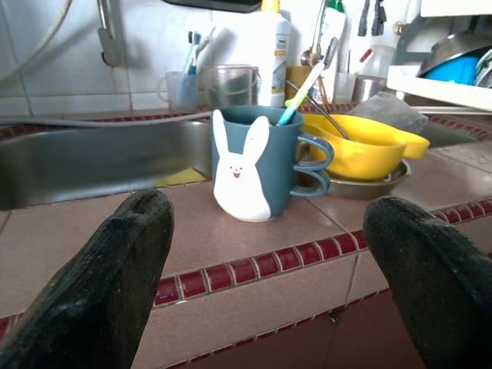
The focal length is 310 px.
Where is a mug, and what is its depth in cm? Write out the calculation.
Pixel: (255, 164)
Edges: (212, 164), (328, 164)
Span in the image = 328 - 212 = 116 px
Physical span ≈ 10.0 cm
Depth = focal length · physical span / span in the image = 310 · 10.0 / 116 = 26.7 cm
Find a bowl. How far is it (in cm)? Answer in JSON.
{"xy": [458, 44], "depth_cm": 74.7}
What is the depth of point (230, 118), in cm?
29.8
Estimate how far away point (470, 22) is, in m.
0.878
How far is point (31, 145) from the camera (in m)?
0.537
